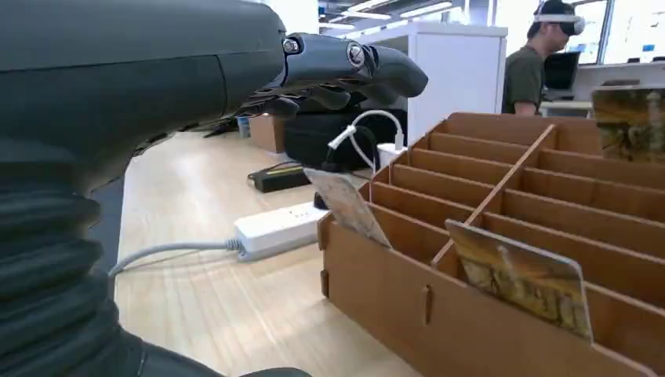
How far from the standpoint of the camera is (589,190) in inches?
7.75

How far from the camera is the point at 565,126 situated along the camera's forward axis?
0.796 ft

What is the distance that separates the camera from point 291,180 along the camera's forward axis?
592 millimetres

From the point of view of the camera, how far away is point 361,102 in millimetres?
761

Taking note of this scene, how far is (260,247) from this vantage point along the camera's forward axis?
13.56 inches

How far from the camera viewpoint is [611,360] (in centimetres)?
12.4

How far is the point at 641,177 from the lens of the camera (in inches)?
7.57

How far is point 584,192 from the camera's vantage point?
0.20m
